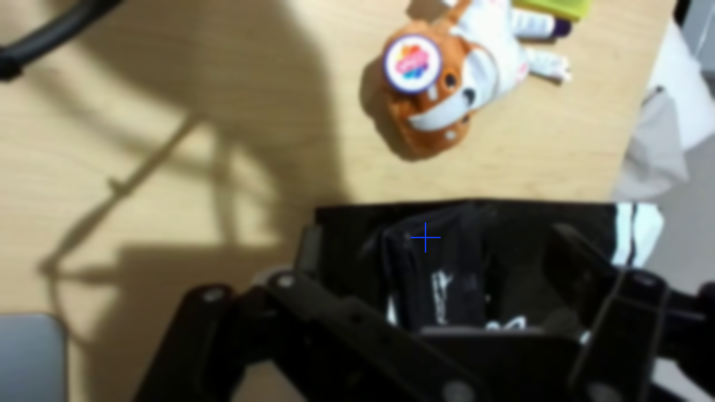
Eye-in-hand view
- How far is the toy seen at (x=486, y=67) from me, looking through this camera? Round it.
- The camera is 29 cm from the toy seen at (x=486, y=67).
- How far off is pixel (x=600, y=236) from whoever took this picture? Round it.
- Roughly 46 cm.
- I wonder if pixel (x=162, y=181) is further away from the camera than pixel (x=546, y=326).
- no
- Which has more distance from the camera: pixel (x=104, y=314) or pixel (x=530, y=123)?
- The farther one is pixel (x=530, y=123).
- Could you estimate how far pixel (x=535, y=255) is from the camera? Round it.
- It's about 44 cm away.
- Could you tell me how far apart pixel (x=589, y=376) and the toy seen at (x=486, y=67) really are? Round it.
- About 26 cm apart.
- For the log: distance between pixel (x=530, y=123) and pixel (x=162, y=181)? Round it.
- They're about 33 cm apart.
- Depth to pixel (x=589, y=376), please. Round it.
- 7 cm, roughly.
